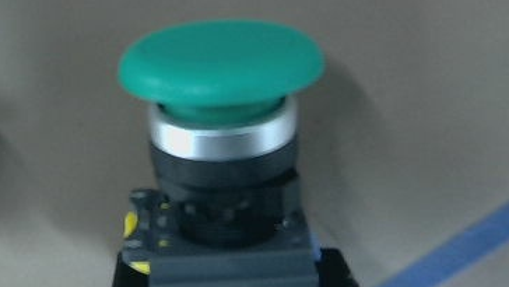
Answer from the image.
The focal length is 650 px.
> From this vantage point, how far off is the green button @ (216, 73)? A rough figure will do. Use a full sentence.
The camera's distance to the green button @ (216, 73) comes out to 118 millimetres.
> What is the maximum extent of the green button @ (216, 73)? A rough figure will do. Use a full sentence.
Taking its longest dimension, the green button @ (216, 73) measures about 39 millimetres.
